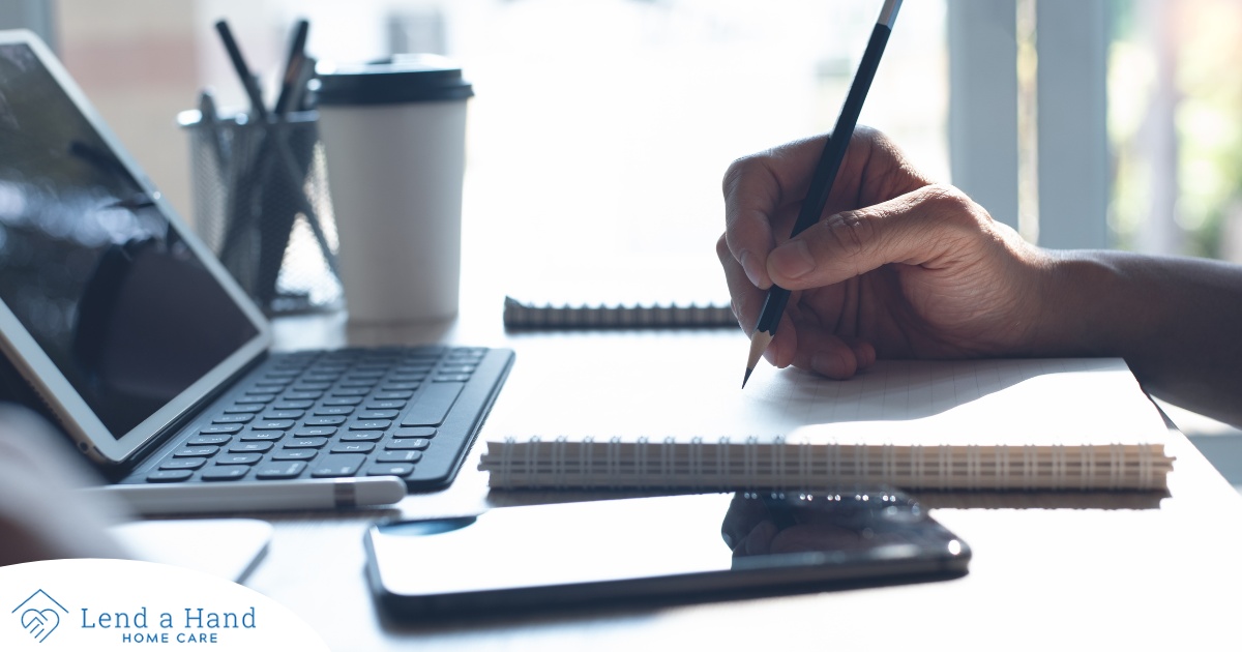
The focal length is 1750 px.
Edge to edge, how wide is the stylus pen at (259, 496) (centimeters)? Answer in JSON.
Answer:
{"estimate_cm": 0.8}
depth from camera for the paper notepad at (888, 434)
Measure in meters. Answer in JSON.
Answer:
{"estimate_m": 0.513}
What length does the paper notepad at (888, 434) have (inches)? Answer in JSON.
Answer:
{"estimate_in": 7.8}
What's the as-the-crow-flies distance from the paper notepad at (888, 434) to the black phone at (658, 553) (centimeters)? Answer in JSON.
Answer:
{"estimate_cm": 9.6}
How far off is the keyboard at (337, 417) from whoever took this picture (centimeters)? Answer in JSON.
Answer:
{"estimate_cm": 57.9}
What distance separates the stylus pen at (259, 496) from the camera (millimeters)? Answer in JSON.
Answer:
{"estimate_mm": 505}
